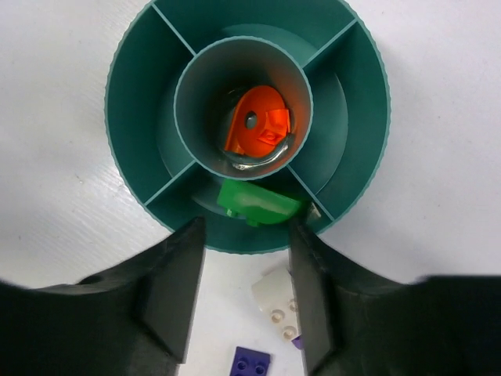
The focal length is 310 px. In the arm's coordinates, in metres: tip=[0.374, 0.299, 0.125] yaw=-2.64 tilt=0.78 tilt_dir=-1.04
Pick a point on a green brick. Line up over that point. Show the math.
Green brick: pixel (258, 202)
Spot straight below the gripper: (251, 209)
Offset right in the picture ~ 0.005 m
Offset up in the picture ~ 0.004 m
Picture right, in the arm's axes = (cos(yaw), sin(yaw)) = (cos(-2.64), sin(-2.64)) = (-0.877, -0.481)
Picture up, in the arm's axes = (-sin(yaw), cos(yaw)) = (0.481, -0.877)
Move = offset right * picture right + offset up * picture up = 0.005 * (-0.877, -0.481) + 0.004 * (0.481, -0.877) = (-0.002, -0.006) m
Goal = tip + move = (0.374, 0.299) + (-0.002, -0.006) = (0.372, 0.293) m
Distance to move = sqrt((-0.002)**2 + (-0.006)**2) = 0.006 m
Lined up before moving (within 0.02 m)? 0.006 < 0.02, so yes
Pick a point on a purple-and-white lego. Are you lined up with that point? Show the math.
Purple-and-white lego: pixel (274, 301)
Spot straight below the gripper: (251, 209)
Offset right in the picture ~ 0.016 m
Offset up in the picture ~ -0.075 m
Picture right, in the arm's axes = (cos(yaw), sin(yaw)) = (cos(-2.64), sin(-2.64)) = (-0.877, -0.481)
Picture up, in the arm's axes = (-sin(yaw), cos(yaw)) = (0.481, -0.877)
Move = offset right * picture right + offset up * picture up = 0.016 * (-0.877, -0.481) + (-0.075) * (0.481, -0.877) = (-0.050, 0.058) m
Goal = tip + move = (0.374, 0.299) + (-0.050, 0.058) = (0.324, 0.357) m
Distance to move = sqrt((-0.050)**2 + 0.058**2) = 0.077 m
Lined up (within 0.02 m)? 0.077 >= 0.02, so no
